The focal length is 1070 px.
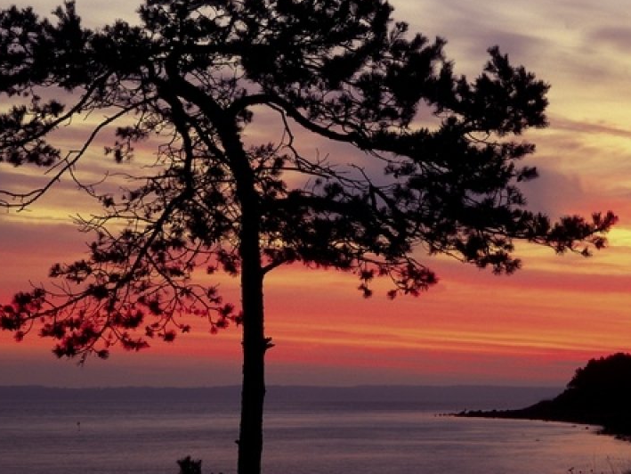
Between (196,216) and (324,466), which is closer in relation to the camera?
(196,216)

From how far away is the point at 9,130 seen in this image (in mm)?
13429

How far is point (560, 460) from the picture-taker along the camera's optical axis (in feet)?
218

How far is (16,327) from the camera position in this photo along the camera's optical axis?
13.6m

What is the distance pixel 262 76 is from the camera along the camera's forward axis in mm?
13535

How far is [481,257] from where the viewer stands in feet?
46.2

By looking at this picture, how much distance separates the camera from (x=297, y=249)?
13747 mm

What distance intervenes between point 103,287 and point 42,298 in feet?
2.52

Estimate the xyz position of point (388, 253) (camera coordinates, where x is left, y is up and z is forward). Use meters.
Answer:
(-0.96, -0.22, 14.03)

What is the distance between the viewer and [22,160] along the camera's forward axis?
541 inches

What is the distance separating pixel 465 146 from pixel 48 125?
5.29m

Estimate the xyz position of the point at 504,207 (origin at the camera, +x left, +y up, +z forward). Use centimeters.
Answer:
(-246, 39, 1385)

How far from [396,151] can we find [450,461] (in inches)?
2632

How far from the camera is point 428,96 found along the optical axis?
13640 millimetres

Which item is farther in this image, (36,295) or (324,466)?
(324,466)

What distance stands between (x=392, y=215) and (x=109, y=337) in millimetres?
4055

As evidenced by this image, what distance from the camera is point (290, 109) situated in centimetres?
1361

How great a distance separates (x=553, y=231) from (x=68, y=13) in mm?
6709

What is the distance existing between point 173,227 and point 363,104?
298 centimetres

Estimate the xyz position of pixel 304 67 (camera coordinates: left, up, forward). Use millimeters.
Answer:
(135, 2160, 13591)

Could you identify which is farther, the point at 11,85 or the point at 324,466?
the point at 324,466
